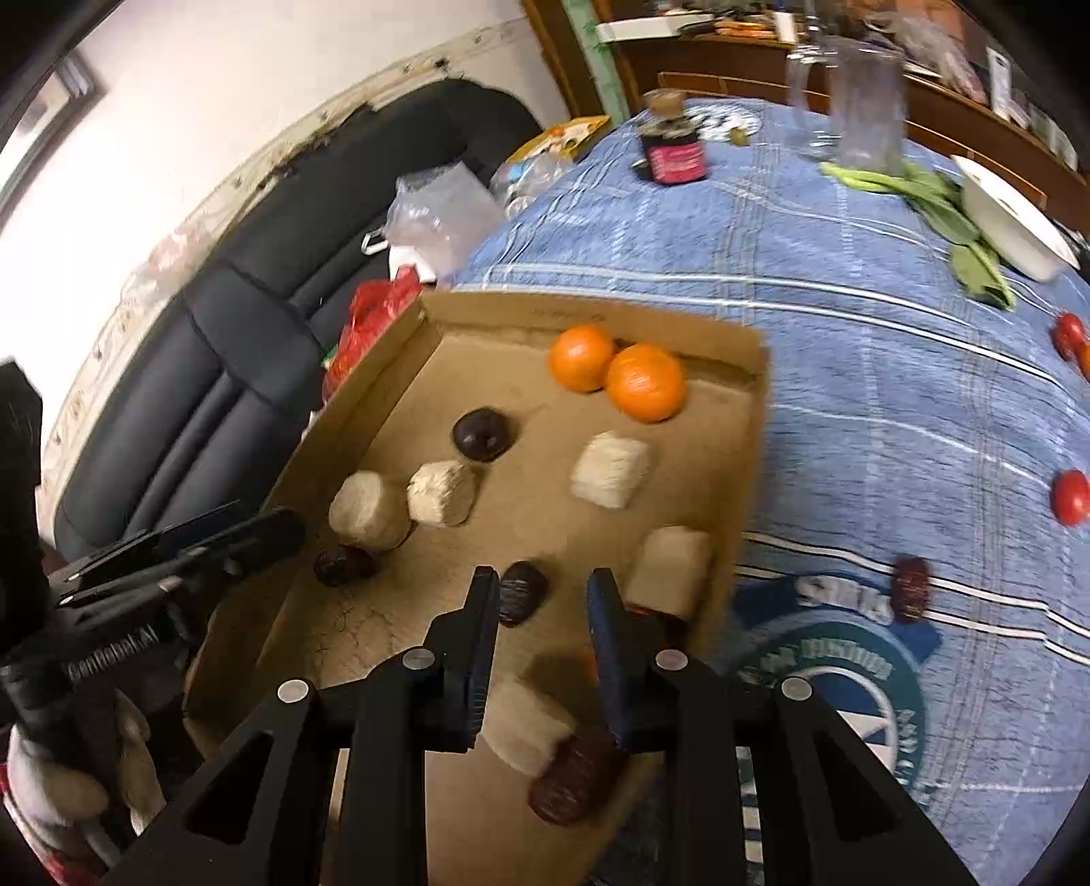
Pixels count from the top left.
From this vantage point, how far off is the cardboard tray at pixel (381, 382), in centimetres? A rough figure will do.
23 cm
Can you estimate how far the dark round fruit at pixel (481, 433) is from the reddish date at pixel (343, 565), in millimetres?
90 mm
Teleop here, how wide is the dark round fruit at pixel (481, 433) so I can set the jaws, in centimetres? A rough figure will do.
3 cm
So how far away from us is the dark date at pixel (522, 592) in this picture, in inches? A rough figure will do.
6 in
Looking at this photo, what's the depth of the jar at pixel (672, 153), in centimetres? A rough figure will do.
26 cm
